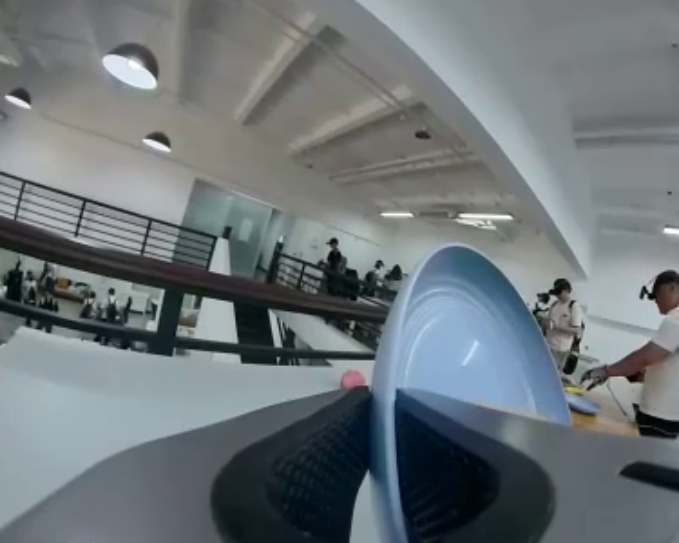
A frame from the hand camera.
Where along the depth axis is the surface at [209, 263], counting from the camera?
5.86 metres

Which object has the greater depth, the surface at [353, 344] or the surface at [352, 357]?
the surface at [353, 344]

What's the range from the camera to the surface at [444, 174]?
4.87 metres

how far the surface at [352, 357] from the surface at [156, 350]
0.80 metres

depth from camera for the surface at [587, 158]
2.62 metres

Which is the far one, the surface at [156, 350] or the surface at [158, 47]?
the surface at [158, 47]

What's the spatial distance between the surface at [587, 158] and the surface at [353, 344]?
4.15 metres

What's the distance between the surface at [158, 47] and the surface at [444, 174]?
5.45 metres

